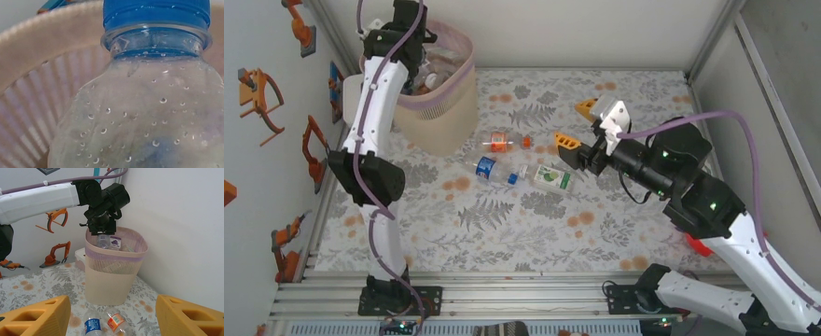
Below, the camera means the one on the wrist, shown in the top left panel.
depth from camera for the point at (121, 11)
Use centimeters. 8.1 cm
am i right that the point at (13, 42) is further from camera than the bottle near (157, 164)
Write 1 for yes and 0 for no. 1
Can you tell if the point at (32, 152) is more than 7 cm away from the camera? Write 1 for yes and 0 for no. 1
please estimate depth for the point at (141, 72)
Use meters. 0.071 m
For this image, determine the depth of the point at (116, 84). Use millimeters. 70 mm
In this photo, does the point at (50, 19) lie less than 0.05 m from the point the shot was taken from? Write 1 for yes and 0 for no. 0
